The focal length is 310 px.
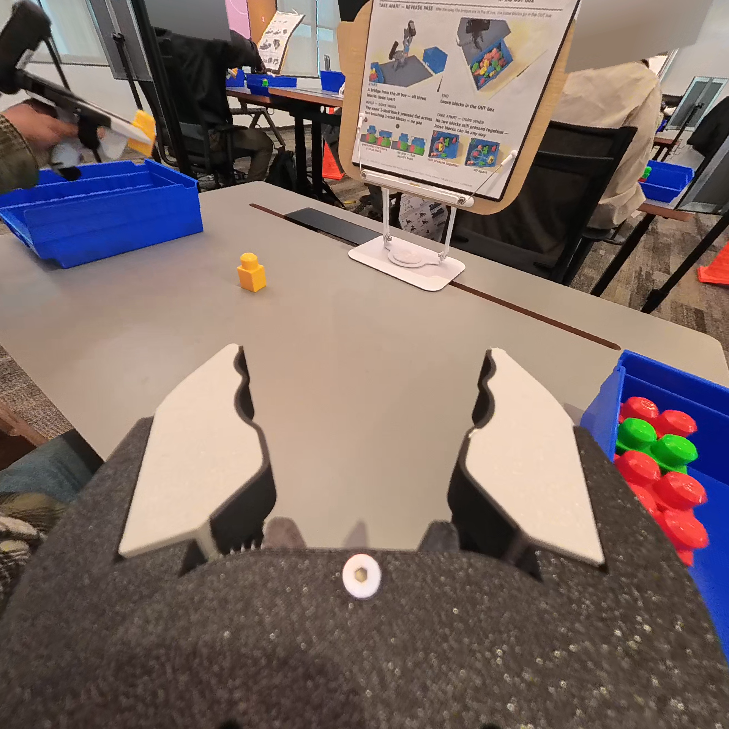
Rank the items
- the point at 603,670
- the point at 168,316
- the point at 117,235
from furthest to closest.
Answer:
the point at 117,235
the point at 168,316
the point at 603,670

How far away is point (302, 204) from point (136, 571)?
0.966m

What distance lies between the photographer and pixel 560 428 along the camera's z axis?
0.273 ft

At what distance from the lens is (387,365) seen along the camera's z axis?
0.437 meters

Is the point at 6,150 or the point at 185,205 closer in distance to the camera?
the point at 6,150

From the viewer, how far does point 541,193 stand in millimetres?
1007

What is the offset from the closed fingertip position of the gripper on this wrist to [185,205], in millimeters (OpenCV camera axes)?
(-368, -317, 486)

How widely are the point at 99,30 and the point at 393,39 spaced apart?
6.710 feet

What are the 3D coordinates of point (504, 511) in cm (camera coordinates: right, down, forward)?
(2.9, 3.0, 6.3)

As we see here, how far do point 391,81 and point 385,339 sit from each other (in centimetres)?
41.8

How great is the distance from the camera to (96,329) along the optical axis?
437 mm

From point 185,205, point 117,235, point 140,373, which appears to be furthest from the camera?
point 185,205

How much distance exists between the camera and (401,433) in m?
0.358

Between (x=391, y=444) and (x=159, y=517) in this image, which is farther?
(x=391, y=444)

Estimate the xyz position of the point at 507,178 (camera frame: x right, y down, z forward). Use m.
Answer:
(0.220, -0.287, 0.472)

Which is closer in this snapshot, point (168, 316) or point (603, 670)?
point (603, 670)

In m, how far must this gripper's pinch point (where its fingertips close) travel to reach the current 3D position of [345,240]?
0.656

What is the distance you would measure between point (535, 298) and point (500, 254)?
681 millimetres

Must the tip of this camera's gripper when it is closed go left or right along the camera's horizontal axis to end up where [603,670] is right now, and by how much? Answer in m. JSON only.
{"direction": "right", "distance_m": 0.032}

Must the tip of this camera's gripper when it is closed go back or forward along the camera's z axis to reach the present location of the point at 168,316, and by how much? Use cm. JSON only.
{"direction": "forward", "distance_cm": 32.7}

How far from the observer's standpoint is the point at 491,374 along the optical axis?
0.105 m

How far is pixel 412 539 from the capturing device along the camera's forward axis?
278mm

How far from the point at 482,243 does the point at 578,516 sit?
1326 mm

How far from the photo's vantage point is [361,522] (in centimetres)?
28.4

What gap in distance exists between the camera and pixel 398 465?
32.8 centimetres

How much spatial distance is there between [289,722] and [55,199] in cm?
92.1

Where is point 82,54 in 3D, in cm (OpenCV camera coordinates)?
(-332.9, -365.6, 361.2)
